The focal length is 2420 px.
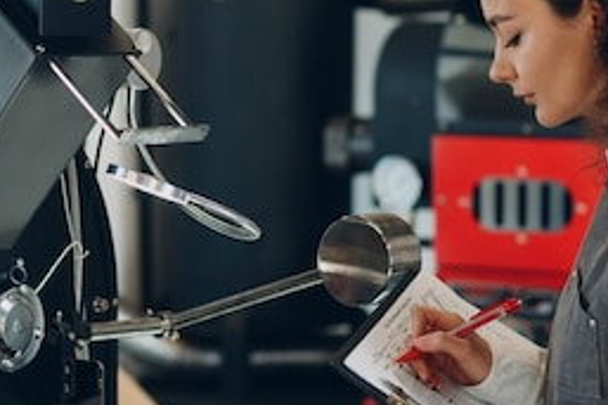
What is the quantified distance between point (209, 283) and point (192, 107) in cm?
32

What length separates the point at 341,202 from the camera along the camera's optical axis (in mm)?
4405

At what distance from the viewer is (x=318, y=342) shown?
14.7ft

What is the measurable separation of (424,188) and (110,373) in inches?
73.7

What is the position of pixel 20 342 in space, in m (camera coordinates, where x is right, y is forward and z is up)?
(-0.24, 2.06, -0.12)

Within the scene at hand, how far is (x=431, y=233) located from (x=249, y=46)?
0.56 meters

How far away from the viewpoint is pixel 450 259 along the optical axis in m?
4.14

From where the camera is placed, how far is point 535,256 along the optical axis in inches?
159

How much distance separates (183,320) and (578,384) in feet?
1.20

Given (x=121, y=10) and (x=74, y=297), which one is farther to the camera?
(x=121, y=10)

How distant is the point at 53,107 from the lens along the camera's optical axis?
6.85ft

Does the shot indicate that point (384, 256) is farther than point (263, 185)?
No

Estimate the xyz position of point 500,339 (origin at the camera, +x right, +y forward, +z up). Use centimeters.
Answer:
(20, 245, -14)

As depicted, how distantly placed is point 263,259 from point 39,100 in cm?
232

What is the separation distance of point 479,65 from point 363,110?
36.1 inches

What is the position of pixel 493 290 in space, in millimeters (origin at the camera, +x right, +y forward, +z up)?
(318, 4068, -147)

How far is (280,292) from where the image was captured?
2169 millimetres

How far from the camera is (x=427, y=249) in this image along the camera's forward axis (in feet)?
14.7

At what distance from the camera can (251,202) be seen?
4362 millimetres

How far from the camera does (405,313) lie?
2.33 m

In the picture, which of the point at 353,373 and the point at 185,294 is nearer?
the point at 353,373
